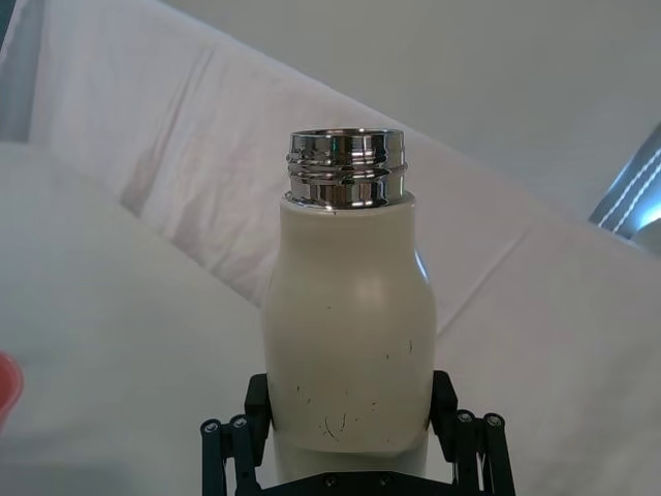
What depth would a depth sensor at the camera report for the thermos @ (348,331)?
13 centimetres
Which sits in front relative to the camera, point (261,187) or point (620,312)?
point (620,312)
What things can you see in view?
I can see a cream bottle, black gripper fingers, part of a red object, and a dark item with pale stitch-like lines.
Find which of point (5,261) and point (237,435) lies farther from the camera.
point (5,261)
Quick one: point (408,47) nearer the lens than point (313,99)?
no
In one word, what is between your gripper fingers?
Bottle
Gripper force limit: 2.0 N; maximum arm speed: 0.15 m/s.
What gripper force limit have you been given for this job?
2.0 N
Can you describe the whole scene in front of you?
A cream-coloured bottle with a shiny metal threaded neck and no cap stands between two black gripper fingers. Behind it are pale, plain surfaces with a slightly creased whitish area. Part of a red object shows at the left edge, and a dark item with pale stitch-like lines is at the right edge.
